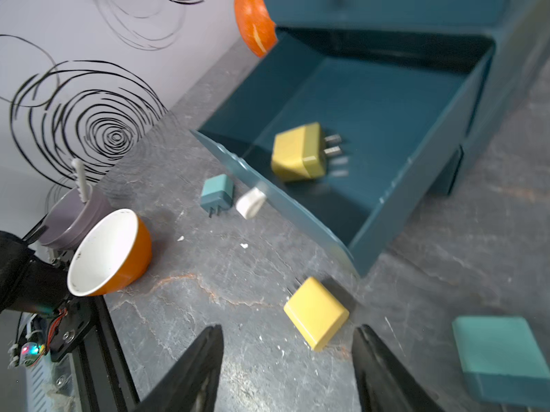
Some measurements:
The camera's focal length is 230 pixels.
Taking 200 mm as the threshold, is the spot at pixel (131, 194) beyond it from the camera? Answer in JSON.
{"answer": true}
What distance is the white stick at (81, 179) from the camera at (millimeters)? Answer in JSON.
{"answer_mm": 362}
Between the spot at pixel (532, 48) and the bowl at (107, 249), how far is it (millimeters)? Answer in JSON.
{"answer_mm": 520}
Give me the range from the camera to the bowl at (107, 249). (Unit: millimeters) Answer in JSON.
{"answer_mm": 367}
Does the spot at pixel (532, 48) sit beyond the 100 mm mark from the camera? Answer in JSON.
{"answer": true}
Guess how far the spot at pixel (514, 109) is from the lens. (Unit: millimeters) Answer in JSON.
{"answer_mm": 237}
